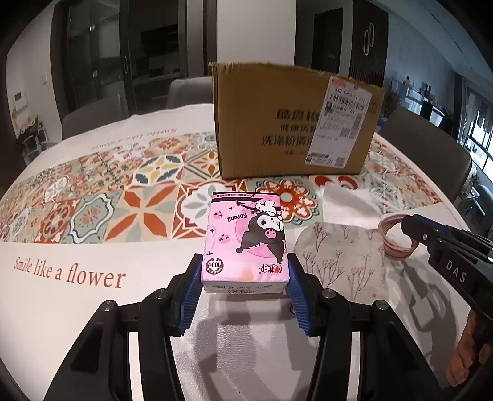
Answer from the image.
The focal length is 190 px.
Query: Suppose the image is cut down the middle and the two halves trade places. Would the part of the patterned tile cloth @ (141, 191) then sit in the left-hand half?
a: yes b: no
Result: b: no
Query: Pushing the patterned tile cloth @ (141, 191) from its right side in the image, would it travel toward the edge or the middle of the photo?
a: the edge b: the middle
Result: a: the edge
